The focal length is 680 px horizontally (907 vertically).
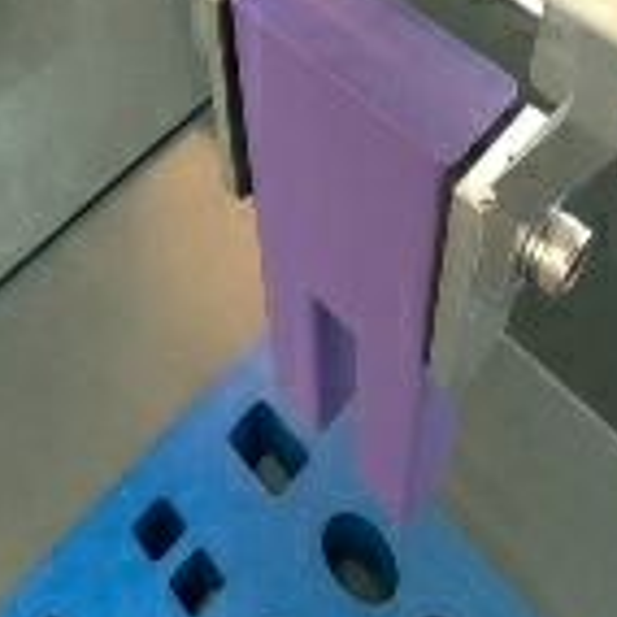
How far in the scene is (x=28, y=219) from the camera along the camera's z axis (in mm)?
511

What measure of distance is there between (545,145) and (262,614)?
0.272 meters

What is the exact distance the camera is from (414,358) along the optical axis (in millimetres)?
137

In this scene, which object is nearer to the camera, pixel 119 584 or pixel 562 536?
pixel 119 584

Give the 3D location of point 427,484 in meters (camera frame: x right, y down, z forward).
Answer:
(0.032, 0.035, 0.178)

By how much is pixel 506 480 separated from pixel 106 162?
350 mm

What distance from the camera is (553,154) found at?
4.16 inches

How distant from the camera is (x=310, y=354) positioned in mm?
172

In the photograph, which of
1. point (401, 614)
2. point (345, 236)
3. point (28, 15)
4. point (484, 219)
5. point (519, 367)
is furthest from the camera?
point (28, 15)

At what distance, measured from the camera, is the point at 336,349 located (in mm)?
177

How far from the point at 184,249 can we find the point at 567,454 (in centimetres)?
29.1

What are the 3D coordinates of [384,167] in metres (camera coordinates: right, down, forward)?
(0.013, -0.018, 0.119)

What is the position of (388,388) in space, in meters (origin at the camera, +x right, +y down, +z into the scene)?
(0.018, 0.014, 0.150)

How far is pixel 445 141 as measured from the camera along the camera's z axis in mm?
110

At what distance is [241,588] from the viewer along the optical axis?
1.118 ft

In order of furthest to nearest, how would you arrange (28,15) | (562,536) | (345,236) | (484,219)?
(28,15), (562,536), (345,236), (484,219)

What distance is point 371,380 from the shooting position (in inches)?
6.06

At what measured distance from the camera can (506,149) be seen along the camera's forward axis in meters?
0.109

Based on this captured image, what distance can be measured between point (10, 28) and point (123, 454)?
0.253 meters

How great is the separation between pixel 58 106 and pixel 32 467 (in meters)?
0.212

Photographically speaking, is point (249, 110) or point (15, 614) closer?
point (249, 110)

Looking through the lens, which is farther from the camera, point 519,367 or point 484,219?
point 519,367

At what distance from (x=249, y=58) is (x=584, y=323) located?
0.333 metres
